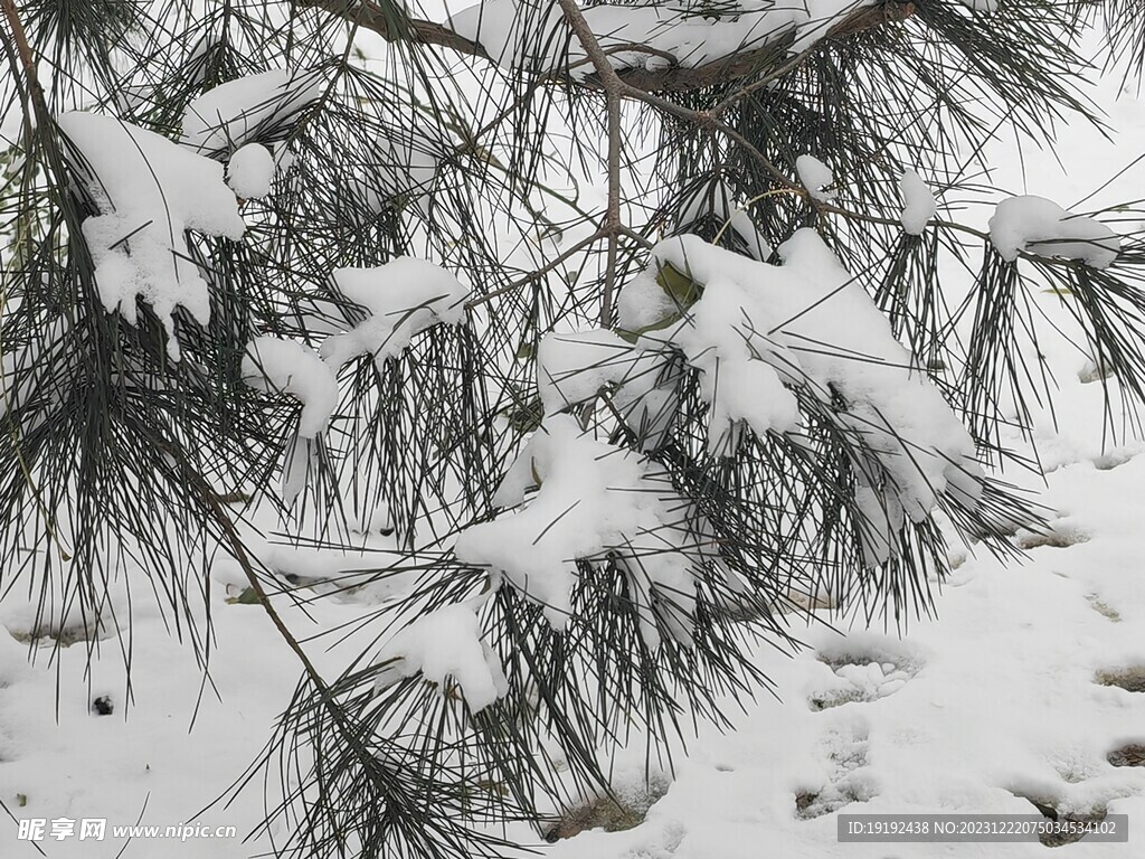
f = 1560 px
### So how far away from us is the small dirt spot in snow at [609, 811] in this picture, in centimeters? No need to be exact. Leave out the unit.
214

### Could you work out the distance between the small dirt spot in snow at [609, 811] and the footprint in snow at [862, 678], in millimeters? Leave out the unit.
468

